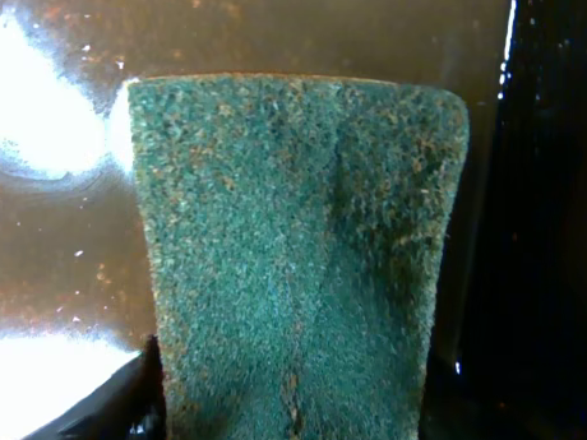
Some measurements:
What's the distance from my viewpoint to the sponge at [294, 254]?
Roughly 6.7cm.
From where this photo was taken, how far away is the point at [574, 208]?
The camera is 7.6cm from the point at [574, 208].
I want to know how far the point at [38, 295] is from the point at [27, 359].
Estimated: 1.6cm.
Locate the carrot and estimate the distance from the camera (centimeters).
The camera can't see the carrot from here.
